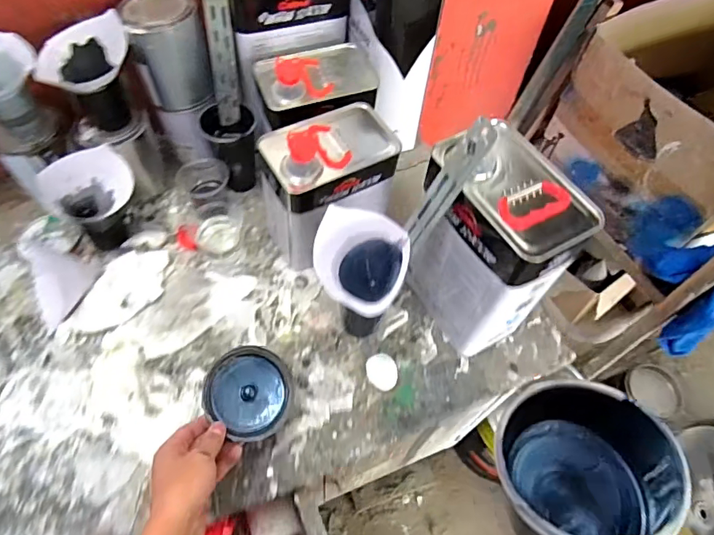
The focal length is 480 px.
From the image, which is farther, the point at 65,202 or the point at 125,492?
the point at 65,202

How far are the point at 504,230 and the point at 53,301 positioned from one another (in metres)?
0.588

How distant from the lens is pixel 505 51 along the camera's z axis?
2.844 ft

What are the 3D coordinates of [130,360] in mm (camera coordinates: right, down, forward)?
(-288, 117, 601)

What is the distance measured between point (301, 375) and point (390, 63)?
1.497 ft

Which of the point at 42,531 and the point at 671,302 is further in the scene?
the point at 671,302

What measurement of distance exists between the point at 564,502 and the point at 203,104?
2.148 feet

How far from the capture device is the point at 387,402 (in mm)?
628

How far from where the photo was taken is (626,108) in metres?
0.772

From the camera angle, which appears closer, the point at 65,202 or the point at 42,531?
the point at 42,531

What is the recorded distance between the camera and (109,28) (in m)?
0.602

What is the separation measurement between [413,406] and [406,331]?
0.101 meters

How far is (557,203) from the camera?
477 millimetres

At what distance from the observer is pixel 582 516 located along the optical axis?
32.9 cm

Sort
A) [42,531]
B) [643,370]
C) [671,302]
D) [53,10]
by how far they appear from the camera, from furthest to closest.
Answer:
[643,370] → [671,302] → [53,10] → [42,531]

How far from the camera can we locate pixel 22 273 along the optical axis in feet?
2.271

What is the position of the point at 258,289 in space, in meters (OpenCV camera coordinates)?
(-0.142, 0.031, 0.682)

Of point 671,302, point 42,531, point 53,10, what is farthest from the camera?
point 671,302

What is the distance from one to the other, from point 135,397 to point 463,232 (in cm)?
42.9

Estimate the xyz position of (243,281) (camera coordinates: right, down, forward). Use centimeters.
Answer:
(-16.5, 1.9, 68.1)

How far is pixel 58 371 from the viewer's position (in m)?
0.581

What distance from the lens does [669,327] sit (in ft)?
2.832

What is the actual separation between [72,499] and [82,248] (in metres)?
0.351
